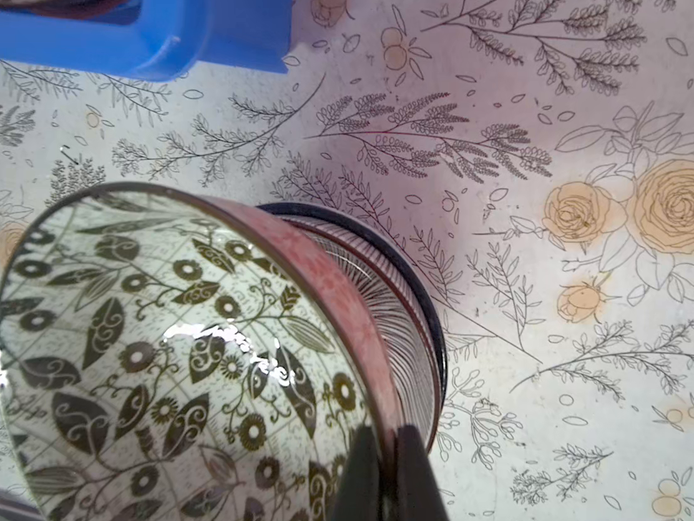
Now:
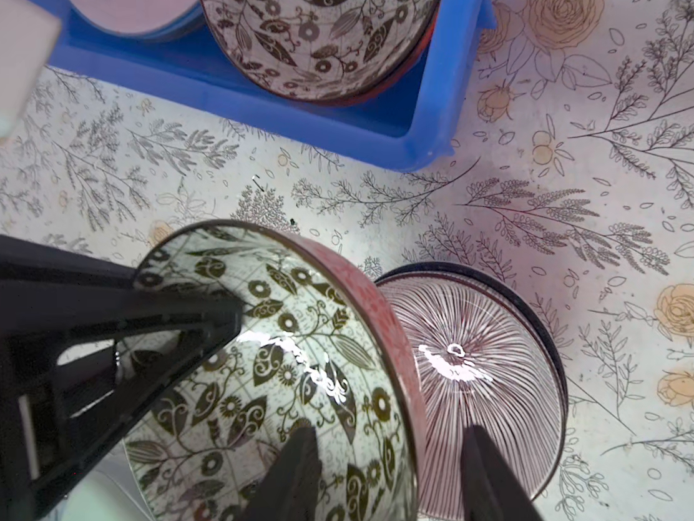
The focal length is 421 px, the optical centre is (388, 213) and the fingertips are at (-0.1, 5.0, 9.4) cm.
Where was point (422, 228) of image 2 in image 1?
[275, 175]
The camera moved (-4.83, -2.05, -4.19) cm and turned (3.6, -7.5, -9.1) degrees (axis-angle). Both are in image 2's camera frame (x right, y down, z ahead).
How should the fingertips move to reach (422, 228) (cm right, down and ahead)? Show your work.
In image 1: (275, 175)
Lens distortion: small
Corrected for the turn = (275, 175) rotated by (-3.6, 7.5, 9.1) degrees = (338, 190)
Parallax in x = 338 - 422 = -84 px
Pixels from centre = 338 - 388 = -50 px
Depth = (focal length · move right - pixels from centre · move ahead) / parallax = (421 · (-4.83) - (-50) · (-4.19)) / (-84) = (-2033.43 - 209.5) / (-84) = -2242.93 / (-84) = 26.7 cm
Right of the camera = (x - centre x) · depth / focal length = (422 - 388) · 26.7 / 421 = 2.2 cm
Down from the camera = (y - centre y) · depth / focal length = (228 - 213) · 26.7 / 421 = 1.0 cm
From the fingertips = (right, down, depth) - fingertips = (2.2, 1.0, 26.7) - (-0.1, 5.0, 9.4) = (2.3, -4.0, 17.3) cm
Between the fingers? no
